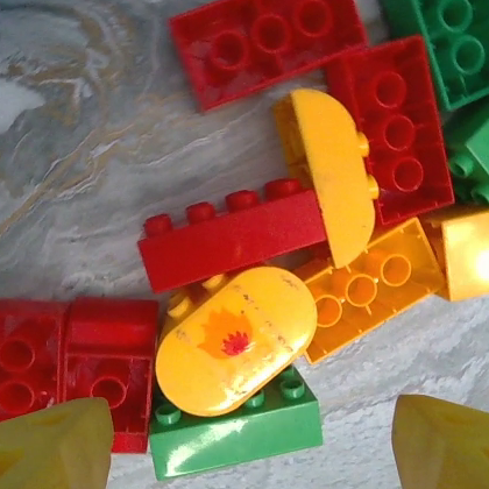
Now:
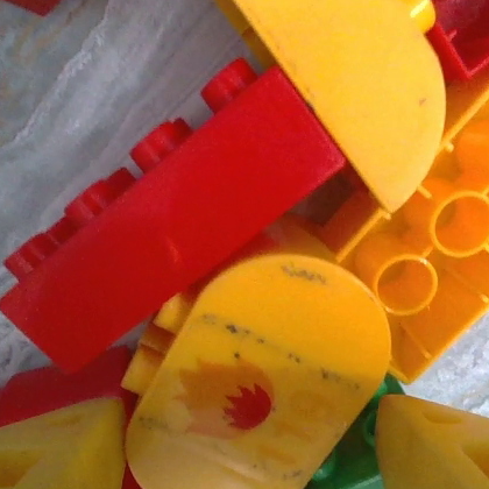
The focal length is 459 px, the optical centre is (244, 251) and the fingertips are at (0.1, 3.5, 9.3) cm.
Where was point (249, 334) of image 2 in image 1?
[252, 303]
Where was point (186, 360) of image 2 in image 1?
[217, 306]
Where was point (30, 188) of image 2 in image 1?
[143, 192]
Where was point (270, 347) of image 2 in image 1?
[260, 313]
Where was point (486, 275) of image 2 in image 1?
[362, 319]
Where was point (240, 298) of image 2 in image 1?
[256, 283]
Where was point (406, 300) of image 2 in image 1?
[323, 319]
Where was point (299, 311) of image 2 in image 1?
[280, 299]
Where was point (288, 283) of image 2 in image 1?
[280, 284]
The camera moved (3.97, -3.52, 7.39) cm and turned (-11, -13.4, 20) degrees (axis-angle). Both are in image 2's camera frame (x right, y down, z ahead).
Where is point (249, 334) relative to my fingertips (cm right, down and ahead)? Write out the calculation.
In image 1: (252, 303)
Lens distortion: small
Corrected for the turn = (252, 303) rotated by (11, 13.4, -20) degrees = (362, 191)
Shift in y = 191 − 334 = -143 px
Pixels from centre = 191 − 251 = -60 px
Depth = (focal length × move down − pixels from centre × move ahead) / shift = (459 × (-3.52) − (-60) × 7.39) / (-143) = (-1615.68 − (-443.4)) / (-143) = -1172.28 / (-143) = 8.2 cm
Right of the camera = (x − centre x) × depth / focal length = (249 − 244) × 8.2 / 459 = 0.1 cm
Down from the camera = (y − centre y) × depth / focal length = (334 − 251) × 8.2 / 459 = 1.5 cm
Offset = (right, down, depth) − fingertips = (0.1, 1.5, 8.2) − (0.1, 3.5, 9.3) = (0.0, -2.0, -1.1) cm
Is that point where the fingertips would close? no
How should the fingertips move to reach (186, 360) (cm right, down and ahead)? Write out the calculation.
In image 1: (217, 306)
Lens distortion: small
Corrected for the turn = (217, 306) rotated by (11, 13.4, -20) degrees = (329, 206)
Shift in y = 206 − 360 = -154 px
Pixels from centre = 206 − 251 = -45 px
Depth = (focal length × move down − pixels from centre × move ahead) / shift = (459 × (-3.52) − (-45) × 7.39) / (-154) = (-1615.68 − (-332.55)) / (-154) = -1283.13 / (-154) = 8.3 cm
Right of the camera = (x − centre x) × depth / focal length = (186 − 244) × 8.3 / 459 = -1.0 cm
Down from the camera = (y − centre y) × depth / focal length = (360 − 251) × 8.3 / 459 = 2.0 cm
Offset = (right, down, depth) − fingertips = (-1.0, 2.0, 8.3) − (0.1, 3.5, 9.3) = (-1.1, -1.5, -1.0) cm
Is that point where the fingertips would close? maybe
